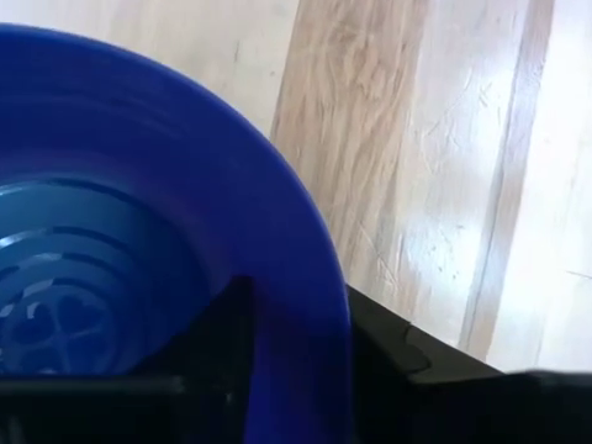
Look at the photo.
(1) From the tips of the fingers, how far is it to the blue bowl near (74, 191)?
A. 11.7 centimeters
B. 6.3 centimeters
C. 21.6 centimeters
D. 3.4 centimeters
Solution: B
